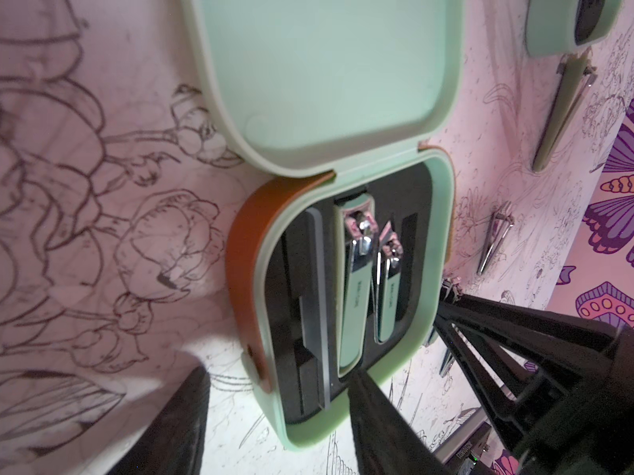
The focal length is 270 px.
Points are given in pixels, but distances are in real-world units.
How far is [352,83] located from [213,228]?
5.8cm

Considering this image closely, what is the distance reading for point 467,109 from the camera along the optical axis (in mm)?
160

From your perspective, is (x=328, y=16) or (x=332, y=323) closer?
(x=328, y=16)

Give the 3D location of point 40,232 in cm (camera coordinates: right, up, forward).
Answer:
(-6.3, 0.1, 5.2)

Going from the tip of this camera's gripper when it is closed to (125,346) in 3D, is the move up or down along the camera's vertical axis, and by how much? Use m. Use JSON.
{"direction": "up", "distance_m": 0.019}

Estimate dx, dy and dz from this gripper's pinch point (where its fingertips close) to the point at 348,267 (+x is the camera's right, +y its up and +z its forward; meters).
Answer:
(0.024, 0.039, 0.006)

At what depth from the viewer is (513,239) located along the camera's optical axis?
295 mm

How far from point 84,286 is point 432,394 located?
29.7cm

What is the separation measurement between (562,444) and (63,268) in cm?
22.0

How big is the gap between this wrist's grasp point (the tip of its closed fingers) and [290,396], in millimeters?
14

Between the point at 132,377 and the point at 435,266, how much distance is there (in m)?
0.14

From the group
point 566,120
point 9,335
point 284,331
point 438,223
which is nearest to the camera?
point 9,335

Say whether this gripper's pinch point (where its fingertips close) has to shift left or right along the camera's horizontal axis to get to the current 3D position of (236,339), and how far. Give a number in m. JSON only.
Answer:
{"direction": "left", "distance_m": 0.017}

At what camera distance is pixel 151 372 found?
0.08 m

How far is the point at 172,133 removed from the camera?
2.53 inches

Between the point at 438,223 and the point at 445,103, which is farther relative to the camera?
the point at 438,223

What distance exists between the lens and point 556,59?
0.23 metres

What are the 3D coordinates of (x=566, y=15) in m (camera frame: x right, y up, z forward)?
(0.134, 0.114, 0.164)

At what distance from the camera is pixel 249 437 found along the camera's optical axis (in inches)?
4.61

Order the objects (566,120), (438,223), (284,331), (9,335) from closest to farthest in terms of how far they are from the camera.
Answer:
(9,335) → (284,331) → (438,223) → (566,120)

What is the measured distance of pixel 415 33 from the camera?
92mm

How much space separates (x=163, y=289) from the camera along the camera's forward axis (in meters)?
0.07

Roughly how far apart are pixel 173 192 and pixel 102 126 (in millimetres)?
21

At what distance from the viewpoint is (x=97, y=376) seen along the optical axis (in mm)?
68

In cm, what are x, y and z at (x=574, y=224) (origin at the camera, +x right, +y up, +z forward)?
(41.2, 2.1, 49.6)

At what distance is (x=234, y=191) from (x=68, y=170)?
41 mm
